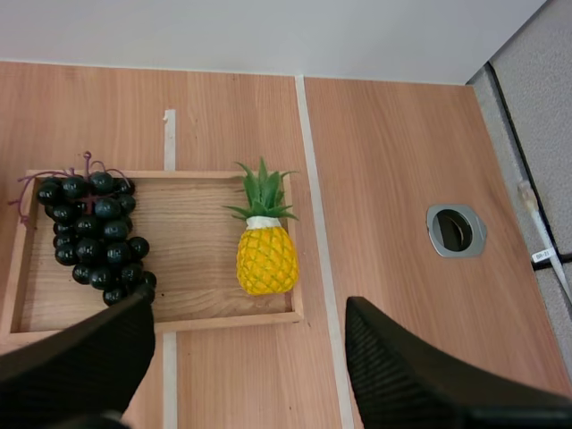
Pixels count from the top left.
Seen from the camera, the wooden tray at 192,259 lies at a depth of 34.8 centimetres.
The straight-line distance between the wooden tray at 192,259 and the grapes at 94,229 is 9.3 centimetres.
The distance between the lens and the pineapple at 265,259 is 30.5 centimetres.
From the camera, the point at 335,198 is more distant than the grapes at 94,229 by 11.2 centimetres.
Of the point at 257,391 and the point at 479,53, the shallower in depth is the point at 257,391.
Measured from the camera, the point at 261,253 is 30.6 centimetres away.
